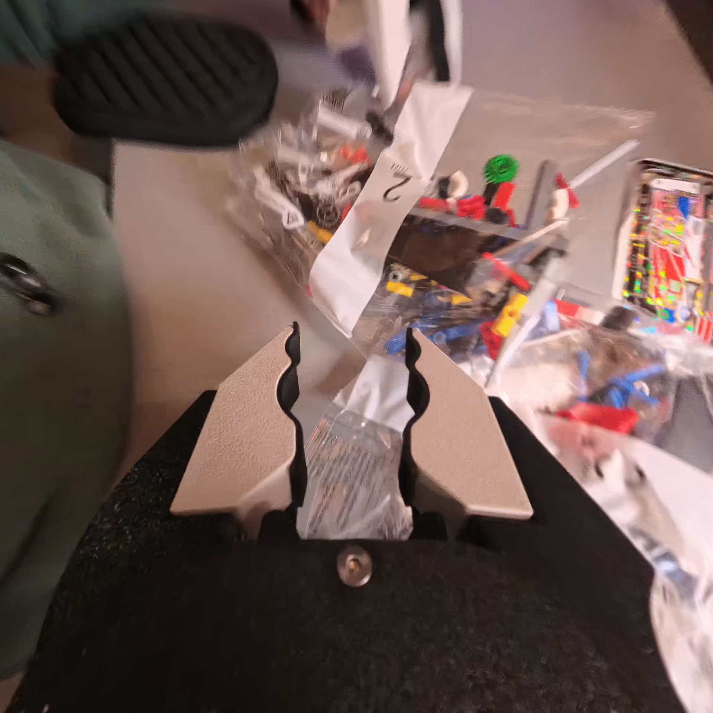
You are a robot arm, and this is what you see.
Quick one: point (x=670, y=506) nearer the lens than point (x=39, y=61)?

yes

Quick one: point (x=503, y=357) nearer the lens than point (x=504, y=490)?

no

Quick one: point (x=694, y=674) nearer the lens than point (x=134, y=95)?

yes

